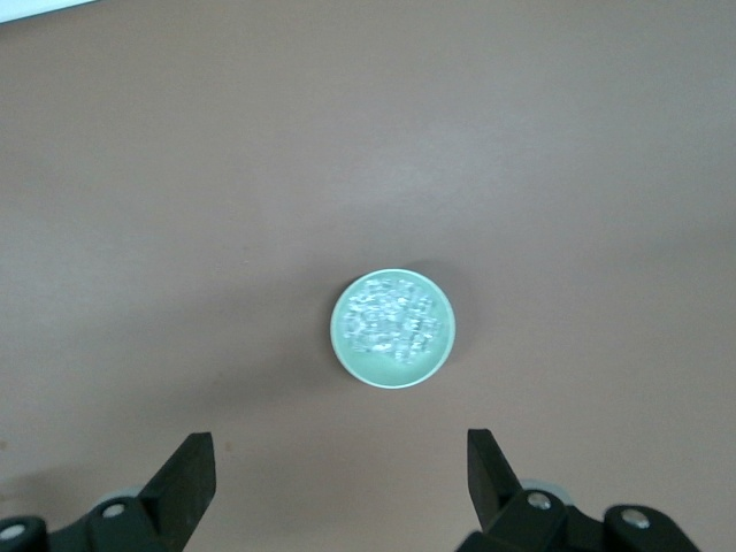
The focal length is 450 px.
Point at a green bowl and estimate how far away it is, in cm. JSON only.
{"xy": [376, 368], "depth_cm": 51.9}
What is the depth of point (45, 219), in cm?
52.2
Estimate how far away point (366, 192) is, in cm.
52.3
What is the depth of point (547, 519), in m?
0.098
